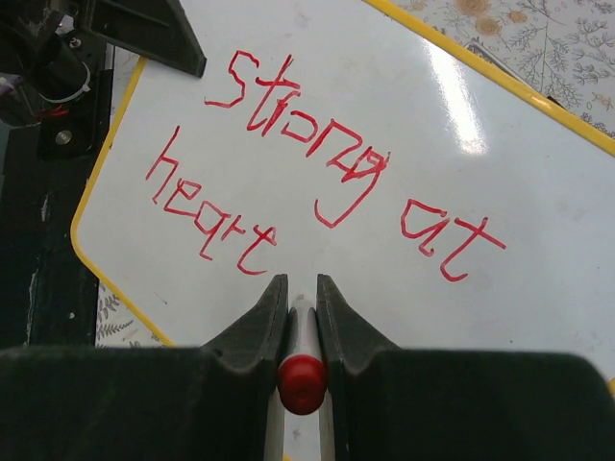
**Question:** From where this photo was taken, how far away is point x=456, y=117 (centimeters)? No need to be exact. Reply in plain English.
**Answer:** From the viewpoint of this photo, point x=456, y=117 is 20 centimeters away.

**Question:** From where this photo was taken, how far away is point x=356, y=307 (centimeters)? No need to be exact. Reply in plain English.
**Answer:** Point x=356, y=307 appears at a camera distance of 23 centimeters.

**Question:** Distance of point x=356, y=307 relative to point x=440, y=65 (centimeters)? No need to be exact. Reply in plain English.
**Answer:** The distance from point x=440, y=65 to point x=356, y=307 is 14 centimeters.

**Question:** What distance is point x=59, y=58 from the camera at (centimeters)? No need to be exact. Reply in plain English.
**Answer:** Point x=59, y=58 lies at roughly 41 centimeters from the camera.

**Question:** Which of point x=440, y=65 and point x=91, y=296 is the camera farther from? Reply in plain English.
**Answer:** Checking point x=440, y=65 against point x=91, y=296, the farther from the camera turns out to be point x=91, y=296.

